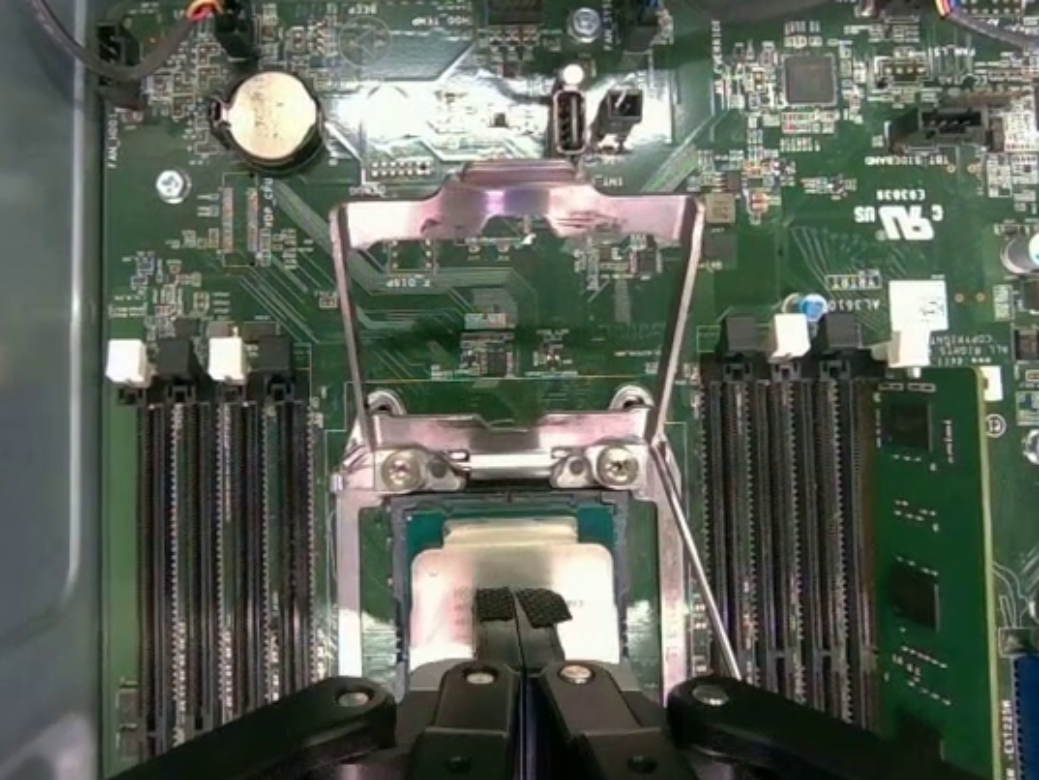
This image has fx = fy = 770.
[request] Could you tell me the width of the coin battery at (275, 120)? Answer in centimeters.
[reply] 2.3 centimeters.
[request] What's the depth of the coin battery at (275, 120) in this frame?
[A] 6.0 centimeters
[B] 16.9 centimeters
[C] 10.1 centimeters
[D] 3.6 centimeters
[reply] B
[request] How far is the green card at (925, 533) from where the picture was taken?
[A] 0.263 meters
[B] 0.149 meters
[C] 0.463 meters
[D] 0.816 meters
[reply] B
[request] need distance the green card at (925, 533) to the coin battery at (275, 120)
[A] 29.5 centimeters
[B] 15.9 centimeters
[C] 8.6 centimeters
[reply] B
